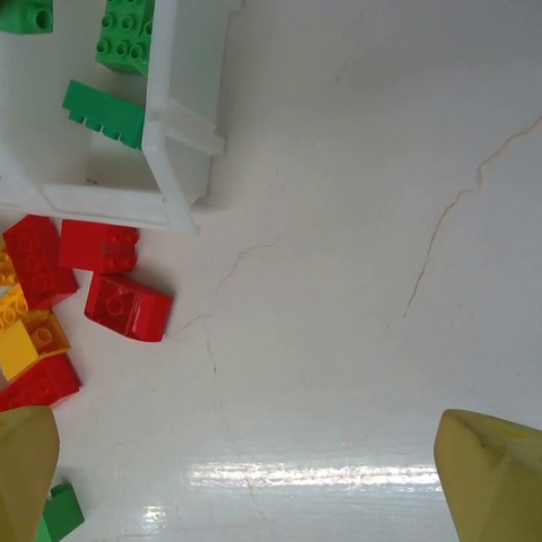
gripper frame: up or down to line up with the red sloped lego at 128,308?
down

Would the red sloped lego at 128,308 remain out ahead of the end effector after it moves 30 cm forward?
no

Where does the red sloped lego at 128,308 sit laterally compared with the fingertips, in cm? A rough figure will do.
left 8 cm

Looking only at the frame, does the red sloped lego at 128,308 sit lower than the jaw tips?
no

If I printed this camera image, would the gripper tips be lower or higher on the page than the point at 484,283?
lower

